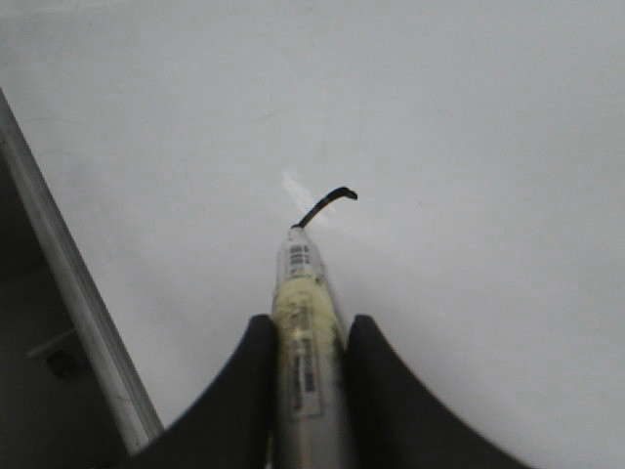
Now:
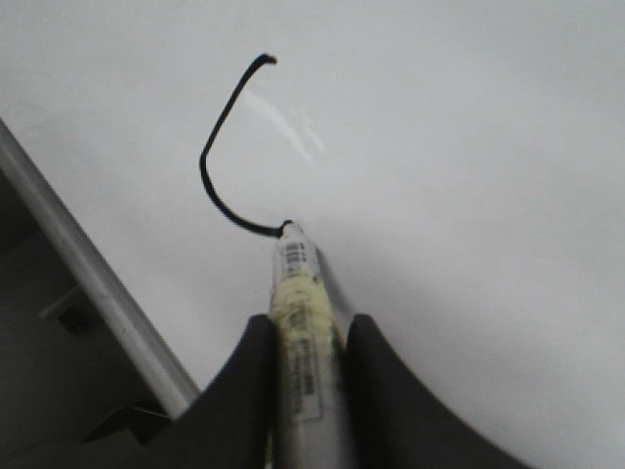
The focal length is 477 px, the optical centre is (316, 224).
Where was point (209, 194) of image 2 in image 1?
hidden
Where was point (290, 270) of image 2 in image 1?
moved
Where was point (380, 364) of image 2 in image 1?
on the gripper
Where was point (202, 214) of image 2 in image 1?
hidden
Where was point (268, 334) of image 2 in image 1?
on the gripper
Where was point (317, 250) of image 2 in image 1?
hidden
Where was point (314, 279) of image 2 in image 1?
moved
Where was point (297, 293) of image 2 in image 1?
moved
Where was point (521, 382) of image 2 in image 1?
out of view
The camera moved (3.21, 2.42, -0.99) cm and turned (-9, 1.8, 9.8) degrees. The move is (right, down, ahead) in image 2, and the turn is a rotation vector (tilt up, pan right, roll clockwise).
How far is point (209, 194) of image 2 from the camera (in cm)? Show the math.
Match in image 1: hidden, so can't triangulate
Depth ≈ 20.1 cm
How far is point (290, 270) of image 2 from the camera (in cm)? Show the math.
Match in image 1: it moved, so can't triangulate
Depth ≈ 12.8 cm
